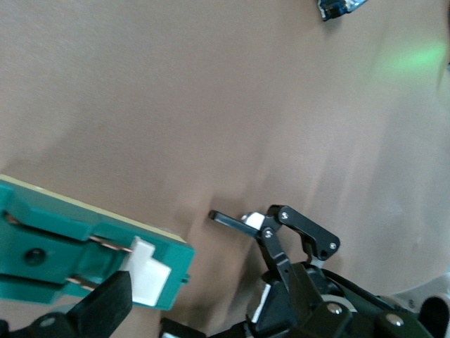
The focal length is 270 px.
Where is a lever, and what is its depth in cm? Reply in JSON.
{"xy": [145, 278], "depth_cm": 15.1}
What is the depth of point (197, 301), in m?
0.224
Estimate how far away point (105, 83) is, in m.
0.170
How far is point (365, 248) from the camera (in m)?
0.358
